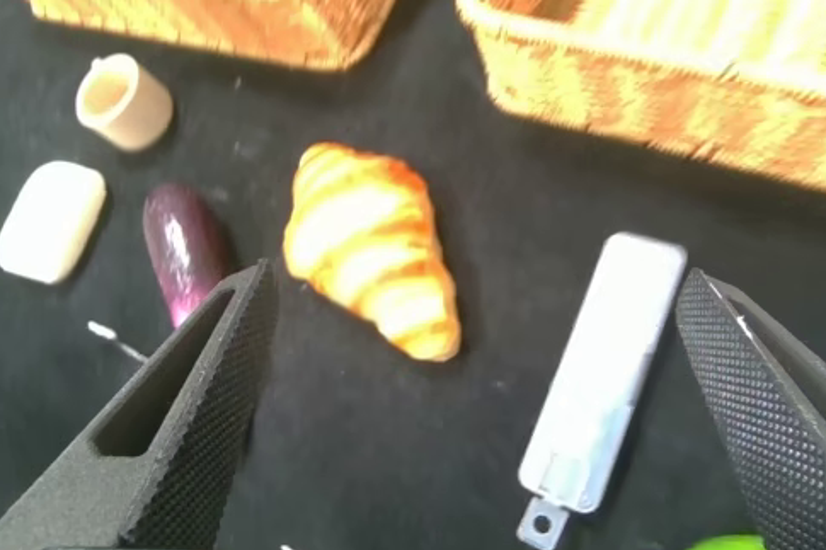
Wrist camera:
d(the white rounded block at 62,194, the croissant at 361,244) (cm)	27
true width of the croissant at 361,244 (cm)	8
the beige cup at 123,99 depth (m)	0.38
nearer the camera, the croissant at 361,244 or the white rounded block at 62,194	croissant
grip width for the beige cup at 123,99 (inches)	3
